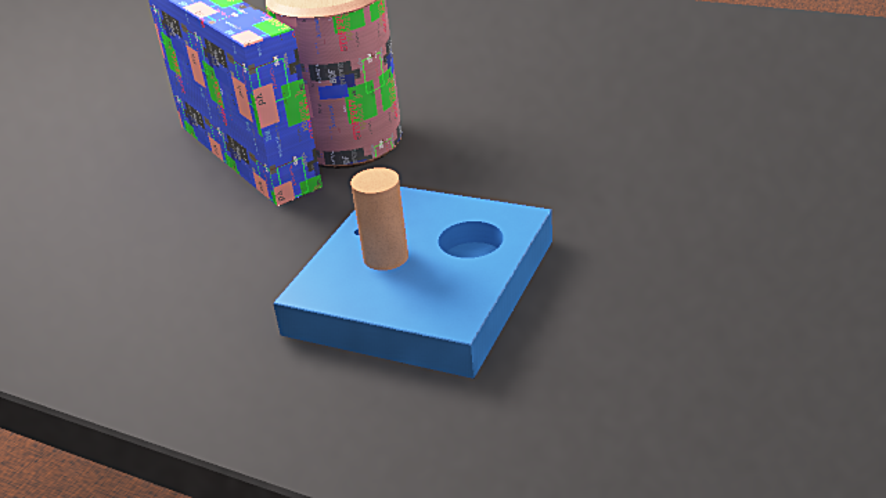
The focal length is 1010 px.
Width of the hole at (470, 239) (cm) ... 3.5
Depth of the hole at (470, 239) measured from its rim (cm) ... 1.4
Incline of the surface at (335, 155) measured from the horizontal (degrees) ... 90
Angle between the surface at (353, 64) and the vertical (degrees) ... 0
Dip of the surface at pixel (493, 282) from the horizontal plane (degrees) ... 0
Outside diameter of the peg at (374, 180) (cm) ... 2.4
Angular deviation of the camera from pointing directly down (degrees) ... 55
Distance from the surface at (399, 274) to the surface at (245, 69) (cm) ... 15.8
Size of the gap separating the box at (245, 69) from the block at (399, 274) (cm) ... 5.3
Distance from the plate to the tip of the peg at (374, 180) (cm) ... 4.7
